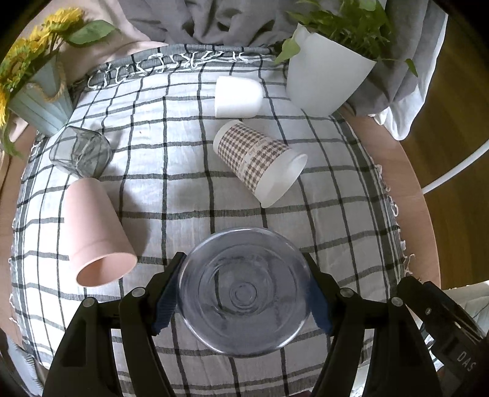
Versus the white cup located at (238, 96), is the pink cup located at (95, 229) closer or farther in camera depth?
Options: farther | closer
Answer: closer
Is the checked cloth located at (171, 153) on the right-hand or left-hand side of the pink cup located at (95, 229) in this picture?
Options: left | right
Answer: right
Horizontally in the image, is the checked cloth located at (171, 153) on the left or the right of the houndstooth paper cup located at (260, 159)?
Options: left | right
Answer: left
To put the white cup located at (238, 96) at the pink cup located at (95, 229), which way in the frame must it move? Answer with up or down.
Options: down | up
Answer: down
